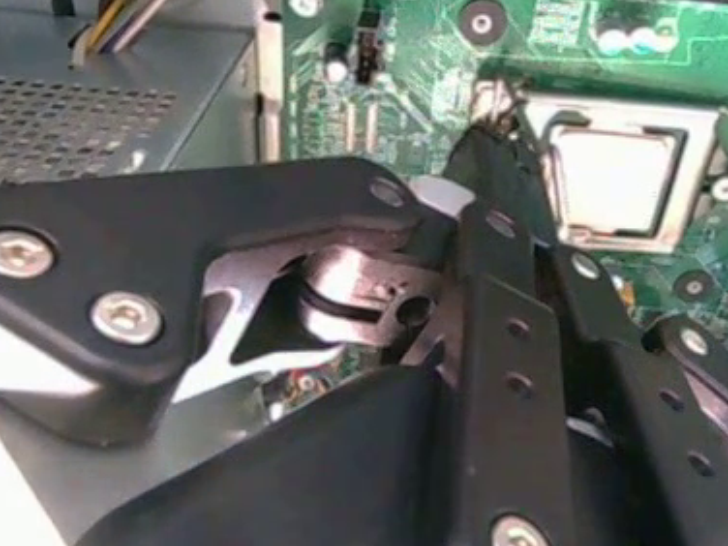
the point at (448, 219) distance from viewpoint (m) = 0.12
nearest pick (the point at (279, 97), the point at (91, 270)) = point at (91, 270)
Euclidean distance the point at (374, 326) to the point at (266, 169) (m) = 0.03
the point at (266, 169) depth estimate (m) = 0.11
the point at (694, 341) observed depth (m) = 0.12
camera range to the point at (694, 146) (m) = 0.19
